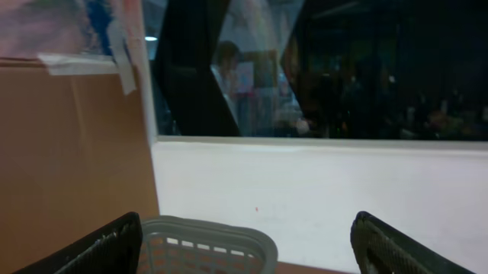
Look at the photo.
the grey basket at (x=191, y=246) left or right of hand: left
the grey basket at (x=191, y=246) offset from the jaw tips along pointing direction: 266 mm
